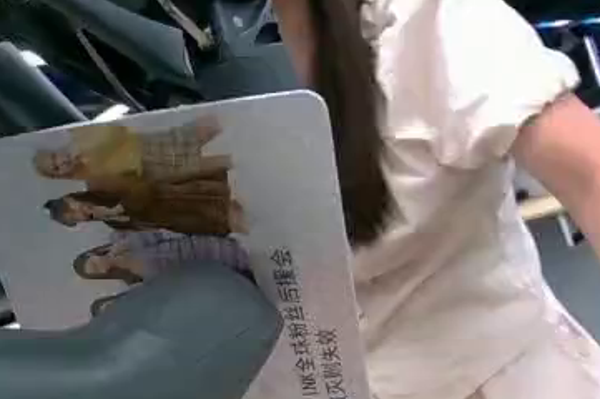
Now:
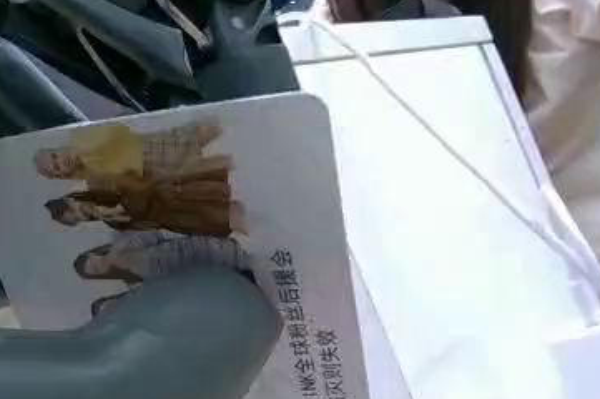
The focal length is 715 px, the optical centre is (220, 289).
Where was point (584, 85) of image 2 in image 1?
[452, 204]
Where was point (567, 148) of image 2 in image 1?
[437, 257]
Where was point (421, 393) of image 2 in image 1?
out of view
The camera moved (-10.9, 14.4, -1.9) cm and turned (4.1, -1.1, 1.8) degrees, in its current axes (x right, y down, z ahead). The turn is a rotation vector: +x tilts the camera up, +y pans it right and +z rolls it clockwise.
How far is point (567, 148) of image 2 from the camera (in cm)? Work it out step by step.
Match in image 1: (437, 257)
Lens distortion: small
Without the rotation = (437, 257) rotated by (-4.1, 1.1, -1.8) degrees = (452, 301)
Disparity in y = 301 - 148 = 153 px
Pixels from centre = 301 - 289 = 12 px
Depth = (focal length * move down - pixels from centre * move ahead) / disparity = (715 * 14.4 - 12 * (-1.9)) / 153 = (10296 - (-22.8)) / 153 = 10318.8 / 153 = 67.4 cm
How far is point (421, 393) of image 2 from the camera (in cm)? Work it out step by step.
Match in image 1: out of view, so can't triangulate
Depth ~ 28.9 cm
